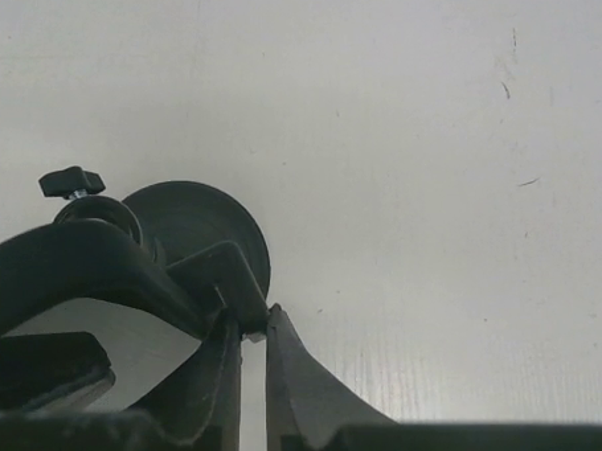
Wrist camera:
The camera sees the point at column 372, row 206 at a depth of 34.3 cm.
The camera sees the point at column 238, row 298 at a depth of 13.7 cm.
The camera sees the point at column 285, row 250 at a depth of 33.2 cm.
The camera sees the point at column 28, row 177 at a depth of 34.4 cm.
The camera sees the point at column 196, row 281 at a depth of 13.3 cm.
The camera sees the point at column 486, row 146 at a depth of 35.9 cm.
